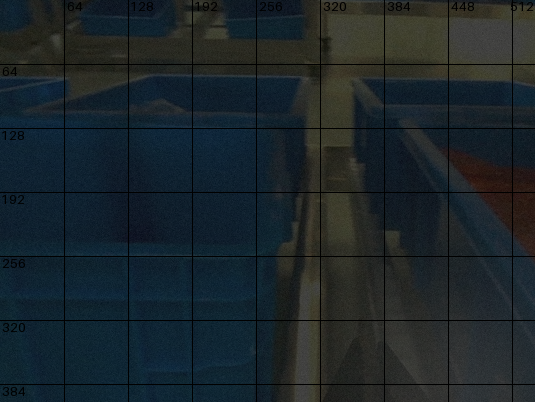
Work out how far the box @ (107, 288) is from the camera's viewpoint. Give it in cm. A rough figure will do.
25
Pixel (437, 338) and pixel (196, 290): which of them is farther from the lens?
pixel (437, 338)
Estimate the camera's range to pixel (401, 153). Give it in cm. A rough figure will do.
59
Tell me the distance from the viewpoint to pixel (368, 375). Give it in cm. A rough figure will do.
8
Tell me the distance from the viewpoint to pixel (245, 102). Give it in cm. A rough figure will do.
102
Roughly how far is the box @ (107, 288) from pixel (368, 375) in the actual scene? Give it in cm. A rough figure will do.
20
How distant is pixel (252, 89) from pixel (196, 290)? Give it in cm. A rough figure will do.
81
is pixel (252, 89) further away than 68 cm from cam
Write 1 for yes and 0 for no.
1
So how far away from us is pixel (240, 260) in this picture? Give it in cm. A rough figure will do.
25
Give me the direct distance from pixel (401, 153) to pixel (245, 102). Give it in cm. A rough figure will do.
50
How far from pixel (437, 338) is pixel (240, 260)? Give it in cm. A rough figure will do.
27
